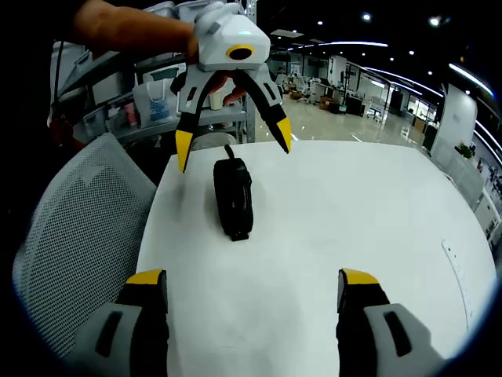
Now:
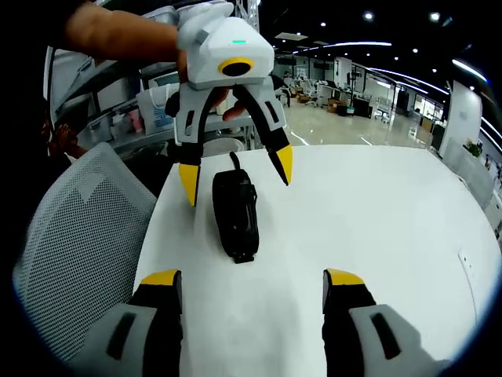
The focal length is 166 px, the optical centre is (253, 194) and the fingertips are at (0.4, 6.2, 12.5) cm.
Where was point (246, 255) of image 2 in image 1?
[242, 233]
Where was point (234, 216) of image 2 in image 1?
[232, 195]
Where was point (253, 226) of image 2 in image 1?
[248, 207]
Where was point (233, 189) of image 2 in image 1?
[231, 173]
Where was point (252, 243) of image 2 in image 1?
[248, 221]
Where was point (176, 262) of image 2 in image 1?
[178, 242]
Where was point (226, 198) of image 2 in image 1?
[225, 180]
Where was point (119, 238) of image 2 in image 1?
[121, 221]
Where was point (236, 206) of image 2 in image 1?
[234, 187]
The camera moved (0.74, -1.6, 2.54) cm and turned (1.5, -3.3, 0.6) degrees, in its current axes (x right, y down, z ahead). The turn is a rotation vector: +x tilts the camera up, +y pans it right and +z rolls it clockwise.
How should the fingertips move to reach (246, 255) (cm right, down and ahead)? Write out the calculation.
In image 1: (242, 233)
Lens distortion: too large to triangulate
Depth ≈ 18.5 cm
Right of the camera ≈ -0.8 cm
Down from the camera ≈ 7.1 cm
Offset = (right, down, depth) − fingertips = (-0.8, 7.1, 18.5) − (0.4, 6.2, 12.5) = (-1.2, 0.9, 6.0) cm
Would closing now pinch that exact spot? no
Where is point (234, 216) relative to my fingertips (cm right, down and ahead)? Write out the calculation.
In image 1: (232, 195)
Lens distortion: small
Corrected for the turn = (232, 195) rotated by (-1.5, 3.3, -0.6) degrees = (242, 199)
Shift in y = 199 − 216 = -17 px
Pixels from centre = 199 − 194 = 5 px
Depth = (focal length × move down − pixels from centre × move ahead) / shift = (166 × (-1.6) − 5 × 2.54) / (-17) = (-265.6 − 12.7) / (-17) = -278.3 / (-17) = 16.4 cm
Right of the camera = (x − centre x) × depth / focal length = (234 − 253) × 16.4 / 166 = -1.9 cm
Down from the camera = (y − centre y) × depth / focal length = (216 − 194) × 16.4 / 166 = 2.2 cm
Offset = (right, down, depth) − fingertips = (-1.9, 2.2, 16.4) − (0.4, 6.2, 12.5) = (-2.3, -4.0, 3.9) cm
Would closing now pinch that exact spot? no
